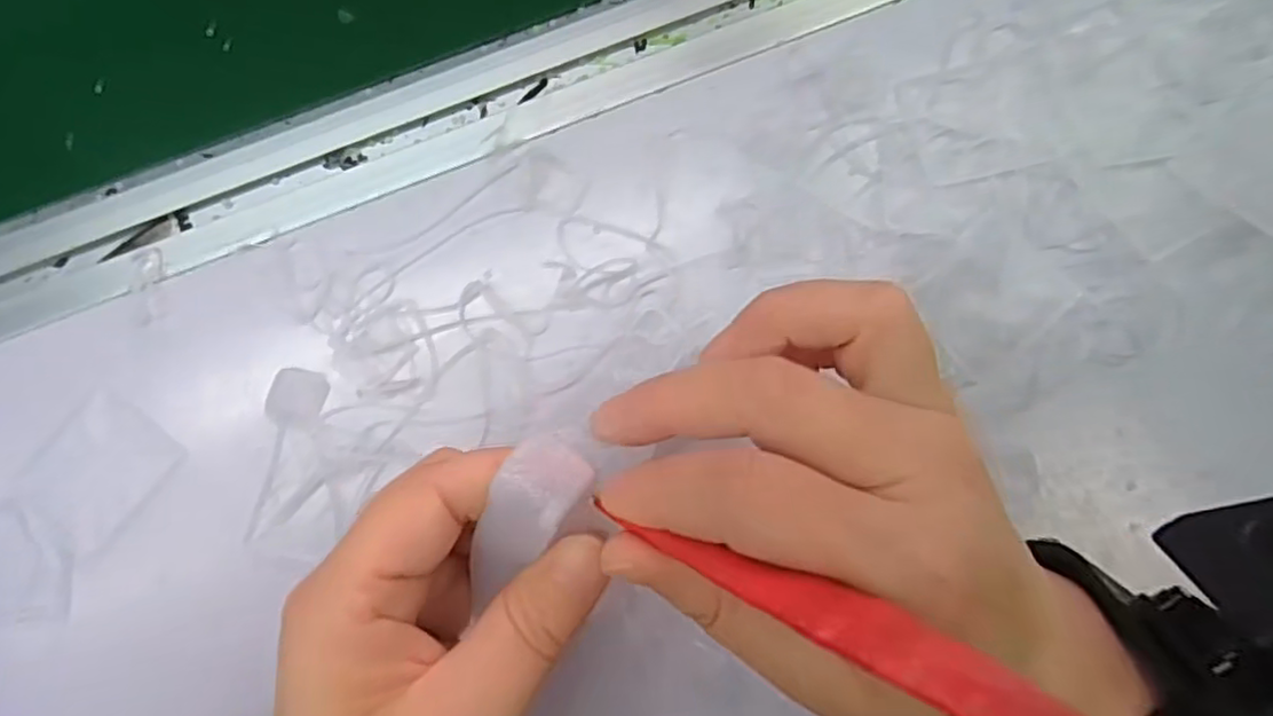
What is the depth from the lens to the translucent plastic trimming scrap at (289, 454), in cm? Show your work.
Opposite edges: (289, 367), (267, 534)
Real size across the line of sight ≈ 6.2 cm
Apparent size = sqrt((289 - 267)^2 + (534 - 367)^2) = 168 px
Focal length ≈ 730 px
Distance = focal length * real size / apparent size = 730 * 6.2 / 168 = 26.9 cm
